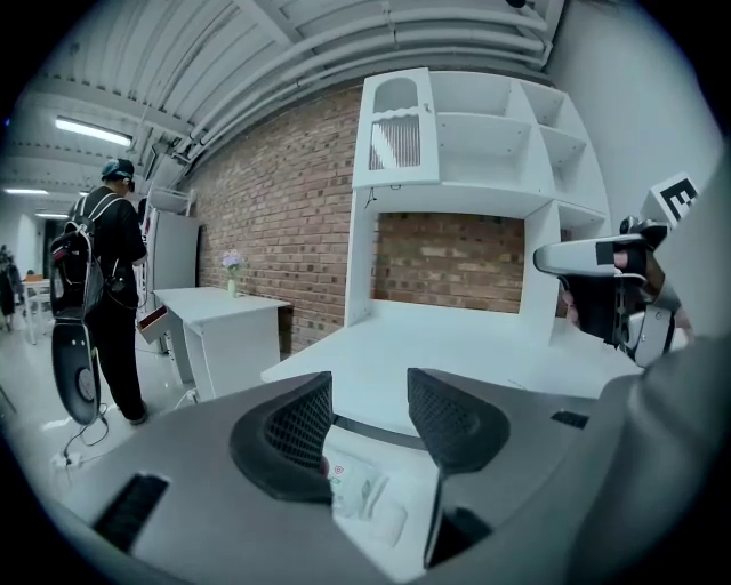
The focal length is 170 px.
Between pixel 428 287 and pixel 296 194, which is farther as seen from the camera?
pixel 296 194

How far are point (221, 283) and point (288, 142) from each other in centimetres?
135.6

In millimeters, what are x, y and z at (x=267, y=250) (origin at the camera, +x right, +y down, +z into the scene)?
(-693, -288, 1098)

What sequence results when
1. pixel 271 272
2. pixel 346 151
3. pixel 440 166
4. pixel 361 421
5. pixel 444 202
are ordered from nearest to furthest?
pixel 361 421 < pixel 440 166 < pixel 444 202 < pixel 346 151 < pixel 271 272

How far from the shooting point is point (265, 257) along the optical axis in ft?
3.64

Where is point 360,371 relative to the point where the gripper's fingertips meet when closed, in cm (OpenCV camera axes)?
(-2.0, 11.1, 22.2)

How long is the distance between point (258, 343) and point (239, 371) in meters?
0.18

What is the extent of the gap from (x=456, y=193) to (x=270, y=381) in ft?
2.41

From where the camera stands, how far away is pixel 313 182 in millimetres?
945

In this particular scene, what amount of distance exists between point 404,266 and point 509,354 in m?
0.57

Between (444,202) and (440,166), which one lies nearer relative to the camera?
(440,166)

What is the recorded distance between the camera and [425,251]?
0.78 m

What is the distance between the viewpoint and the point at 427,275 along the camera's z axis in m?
0.79

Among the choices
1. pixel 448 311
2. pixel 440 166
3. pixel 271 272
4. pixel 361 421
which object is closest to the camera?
pixel 361 421

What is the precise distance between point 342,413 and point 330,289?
781mm

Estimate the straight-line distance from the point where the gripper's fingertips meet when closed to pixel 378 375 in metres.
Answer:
0.24

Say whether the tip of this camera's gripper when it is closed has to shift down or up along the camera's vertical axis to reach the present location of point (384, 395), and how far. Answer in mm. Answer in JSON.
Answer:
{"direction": "down", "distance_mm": 122}

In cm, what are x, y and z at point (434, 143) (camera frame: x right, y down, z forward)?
(22.2, -48.5, 43.7)

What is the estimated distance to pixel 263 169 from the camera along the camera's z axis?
3.547ft

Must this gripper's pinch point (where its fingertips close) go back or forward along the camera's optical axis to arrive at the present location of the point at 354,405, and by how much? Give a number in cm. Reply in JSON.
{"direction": "forward", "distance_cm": 12.6}

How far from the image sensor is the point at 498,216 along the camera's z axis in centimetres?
65.3

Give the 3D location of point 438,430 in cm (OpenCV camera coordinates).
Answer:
(3.5, 6.7, 6.7)

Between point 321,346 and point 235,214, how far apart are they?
151.2 cm

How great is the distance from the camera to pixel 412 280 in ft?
2.67

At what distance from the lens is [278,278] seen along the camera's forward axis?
1081 mm

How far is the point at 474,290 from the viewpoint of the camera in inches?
28.52

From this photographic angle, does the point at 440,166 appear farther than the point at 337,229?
No
